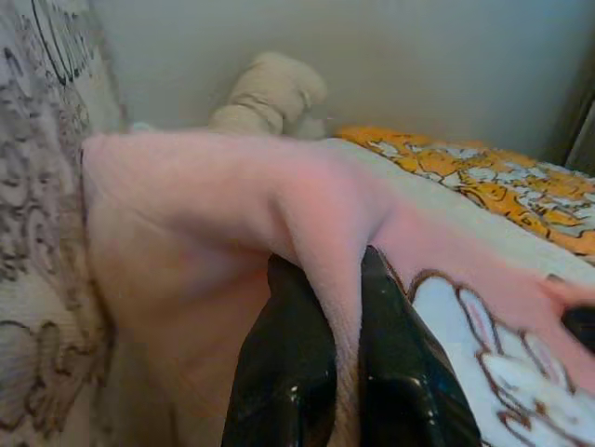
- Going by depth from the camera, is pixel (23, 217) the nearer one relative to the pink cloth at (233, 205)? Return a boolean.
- False
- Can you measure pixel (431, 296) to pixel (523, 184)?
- Just about 121.5 cm.
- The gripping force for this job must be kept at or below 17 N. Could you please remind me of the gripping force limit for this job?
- The gripping force limit is 17 N.
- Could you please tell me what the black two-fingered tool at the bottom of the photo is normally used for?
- Gripping and holding objects
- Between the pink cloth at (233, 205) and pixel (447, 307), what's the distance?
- The distance is about 6.9 cm.
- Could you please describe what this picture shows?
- A black two-fingered gripper is pinching a fold of soft pink fabric with a white rabbit design, with patterned fabrics and a rolled cream item behind it against a plain wall.
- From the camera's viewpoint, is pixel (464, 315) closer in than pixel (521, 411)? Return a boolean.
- False
